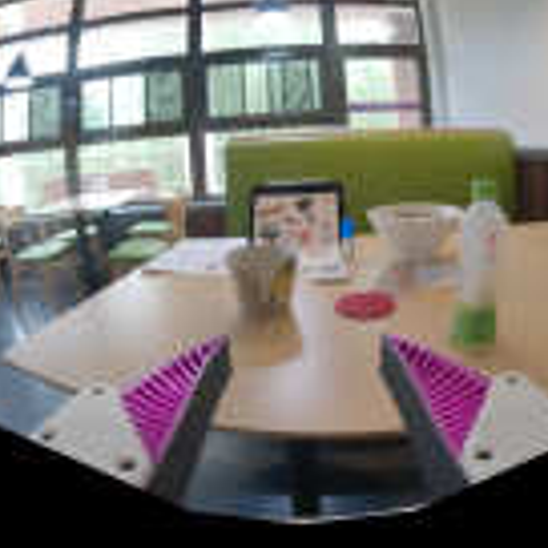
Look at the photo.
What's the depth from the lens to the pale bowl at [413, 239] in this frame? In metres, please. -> Its depth is about 0.62 metres.
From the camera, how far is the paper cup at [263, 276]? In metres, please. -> It's roughly 0.47 metres from the lens.
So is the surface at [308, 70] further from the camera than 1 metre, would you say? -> yes
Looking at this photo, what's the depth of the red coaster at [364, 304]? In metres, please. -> That's 0.51 metres.
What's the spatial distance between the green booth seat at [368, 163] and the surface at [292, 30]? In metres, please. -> My estimate is 2.34 metres.
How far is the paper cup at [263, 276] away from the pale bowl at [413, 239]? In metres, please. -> Roughly 0.31 metres in a straight line.
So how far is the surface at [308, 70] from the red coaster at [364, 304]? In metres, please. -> The distance is about 3.10 metres.
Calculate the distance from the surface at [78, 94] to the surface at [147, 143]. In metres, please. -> roughly 0.98 metres
